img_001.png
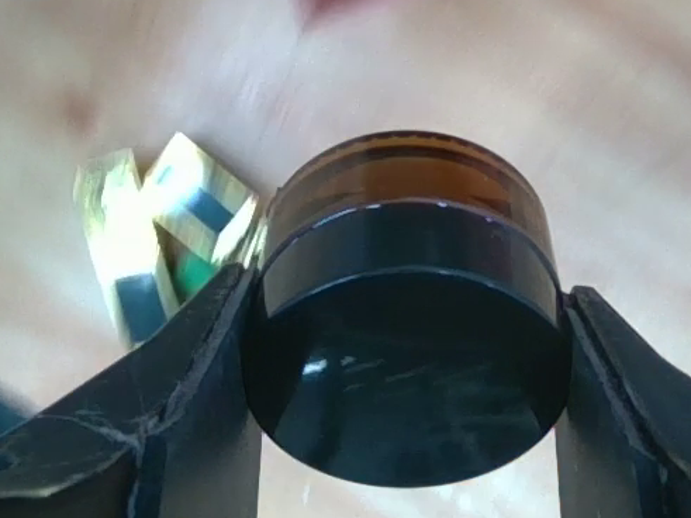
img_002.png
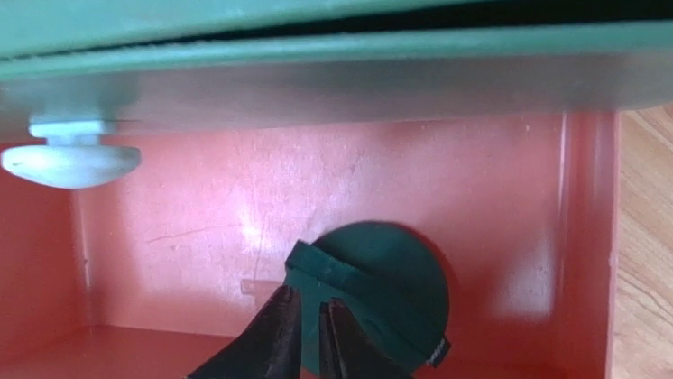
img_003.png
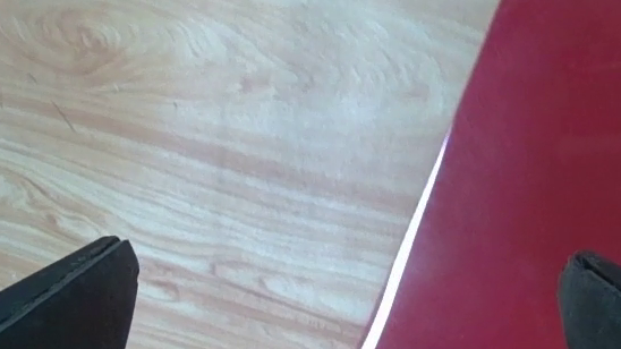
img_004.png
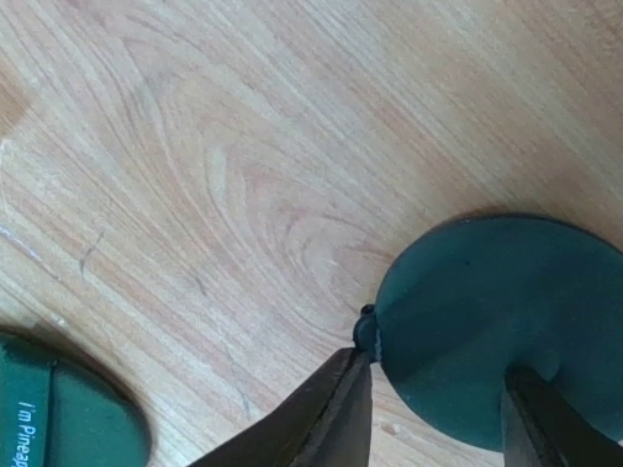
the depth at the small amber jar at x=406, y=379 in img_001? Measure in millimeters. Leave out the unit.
127
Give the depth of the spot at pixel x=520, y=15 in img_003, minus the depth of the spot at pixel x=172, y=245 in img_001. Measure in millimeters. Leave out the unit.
-79
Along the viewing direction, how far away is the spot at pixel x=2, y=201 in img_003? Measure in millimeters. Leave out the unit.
380
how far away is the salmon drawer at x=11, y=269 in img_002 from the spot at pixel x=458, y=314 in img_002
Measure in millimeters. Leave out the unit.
175
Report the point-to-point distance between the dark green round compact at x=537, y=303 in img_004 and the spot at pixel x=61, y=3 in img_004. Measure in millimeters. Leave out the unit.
89
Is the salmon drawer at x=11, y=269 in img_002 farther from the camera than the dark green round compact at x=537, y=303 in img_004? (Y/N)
Y.
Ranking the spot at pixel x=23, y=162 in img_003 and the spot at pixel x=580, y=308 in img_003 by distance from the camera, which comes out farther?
spot at pixel x=23, y=162 in img_003
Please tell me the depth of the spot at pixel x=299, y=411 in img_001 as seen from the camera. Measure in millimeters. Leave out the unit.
131
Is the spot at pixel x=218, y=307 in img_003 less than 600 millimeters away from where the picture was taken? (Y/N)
Y.
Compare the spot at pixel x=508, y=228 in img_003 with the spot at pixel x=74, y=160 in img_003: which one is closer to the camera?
spot at pixel x=508, y=228 in img_003
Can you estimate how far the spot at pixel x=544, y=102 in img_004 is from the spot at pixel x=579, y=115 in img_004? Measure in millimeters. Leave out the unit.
5
